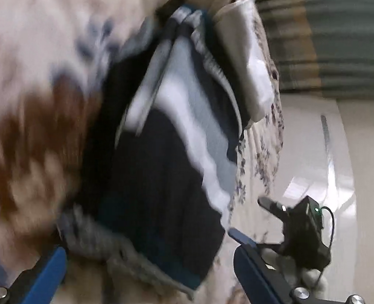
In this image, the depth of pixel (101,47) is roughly two hundred thirty-five millimetres.
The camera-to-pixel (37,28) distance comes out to one hundred sixty-eight millimetres.
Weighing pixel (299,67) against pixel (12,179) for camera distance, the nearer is pixel (12,179).
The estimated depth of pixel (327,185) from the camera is one thousand two hundred forty-one millimetres.
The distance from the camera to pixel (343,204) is one thousand one hundred thirty-six millimetres.
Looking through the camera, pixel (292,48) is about one thousand five hundred eighty-five millimetres away.
